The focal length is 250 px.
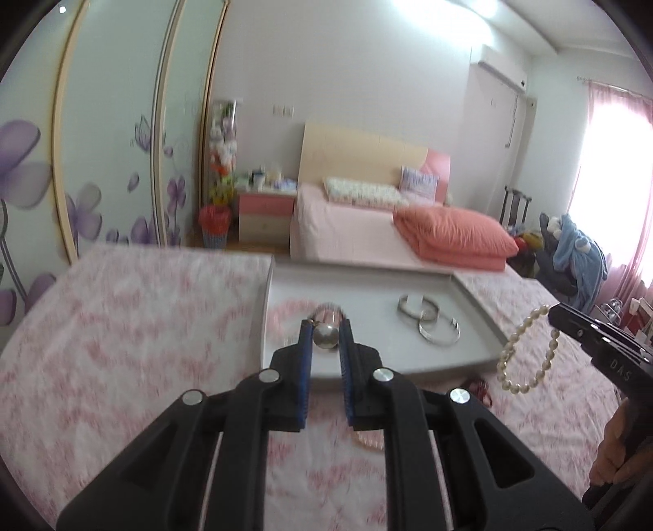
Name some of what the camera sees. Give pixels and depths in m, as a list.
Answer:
- pink floral bedspread [122, 347]: 0.207 m

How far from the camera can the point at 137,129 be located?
0.851 m

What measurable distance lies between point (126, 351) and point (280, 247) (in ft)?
6.060

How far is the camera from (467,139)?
2.150m

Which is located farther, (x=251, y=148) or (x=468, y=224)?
(x=251, y=148)

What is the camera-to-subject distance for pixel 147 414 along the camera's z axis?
0.513 ft

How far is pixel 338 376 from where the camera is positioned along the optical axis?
0.687 feet

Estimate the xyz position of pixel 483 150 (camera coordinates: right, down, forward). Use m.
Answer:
(1.802, -1.331, 2.225)

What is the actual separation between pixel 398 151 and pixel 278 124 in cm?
111.0

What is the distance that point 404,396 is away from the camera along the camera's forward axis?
0.062 meters

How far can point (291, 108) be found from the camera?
72.05 inches

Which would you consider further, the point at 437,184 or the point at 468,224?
the point at 437,184

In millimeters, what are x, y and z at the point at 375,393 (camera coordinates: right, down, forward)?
(15, 39, 70)

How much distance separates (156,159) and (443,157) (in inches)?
96.68

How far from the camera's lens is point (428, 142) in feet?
6.993

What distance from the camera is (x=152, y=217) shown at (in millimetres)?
1215

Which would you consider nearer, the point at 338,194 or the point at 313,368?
the point at 313,368

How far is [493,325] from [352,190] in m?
1.702
